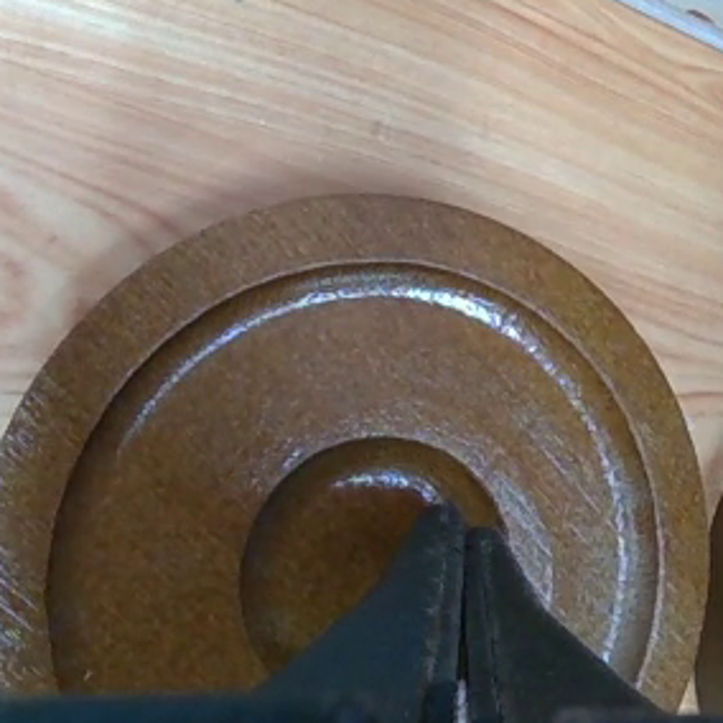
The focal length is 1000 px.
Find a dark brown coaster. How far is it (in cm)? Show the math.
Position in the image: (329, 365)
Opposite edges: (1, 441), (694, 455)
Apparent size = √((694 - 1)² + (455 - 441)²) = 693 px
Physical size ≈ 10.2 cm
Distance = focal length × physical size / apparent size = 1000 × 10.2 / 693 = 14.7 cm
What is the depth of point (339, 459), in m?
0.141
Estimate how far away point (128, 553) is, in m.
0.129
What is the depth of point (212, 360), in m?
0.132
